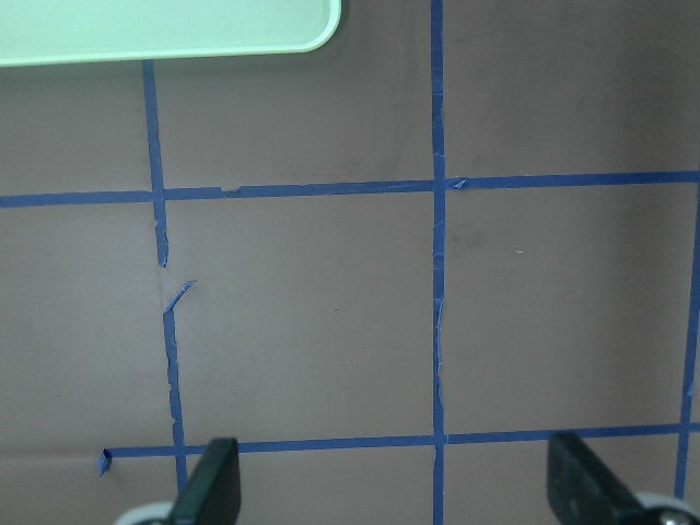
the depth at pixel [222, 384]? About 18.2 inches.
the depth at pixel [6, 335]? About 17.7 inches.
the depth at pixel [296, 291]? About 17.7 inches.
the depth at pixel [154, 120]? About 16.7 inches.
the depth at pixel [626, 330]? About 18.3 inches.
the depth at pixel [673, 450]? About 19.1 inches.
